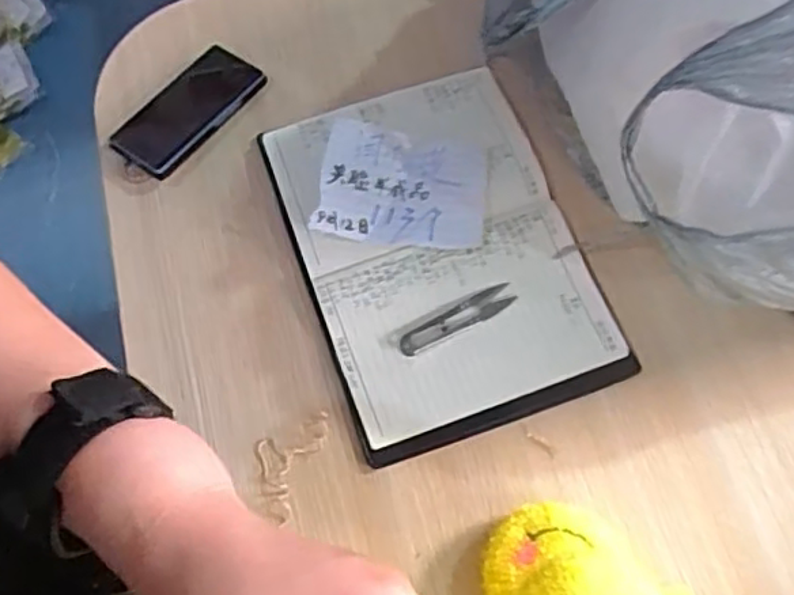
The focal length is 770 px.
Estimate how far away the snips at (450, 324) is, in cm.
70.0
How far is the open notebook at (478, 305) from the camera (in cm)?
72.1
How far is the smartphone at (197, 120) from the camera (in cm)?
78.9
